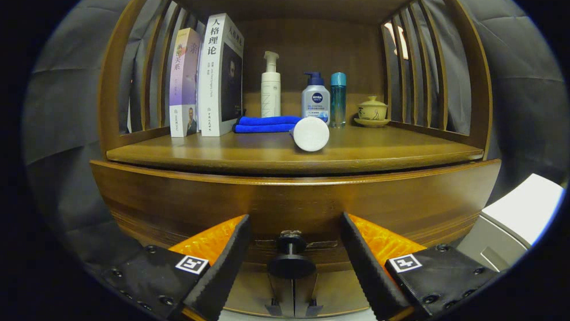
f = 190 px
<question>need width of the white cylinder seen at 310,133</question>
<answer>I'd estimate 1.4 inches.</answer>
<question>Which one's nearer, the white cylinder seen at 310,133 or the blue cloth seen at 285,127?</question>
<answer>Should be the white cylinder.</answer>
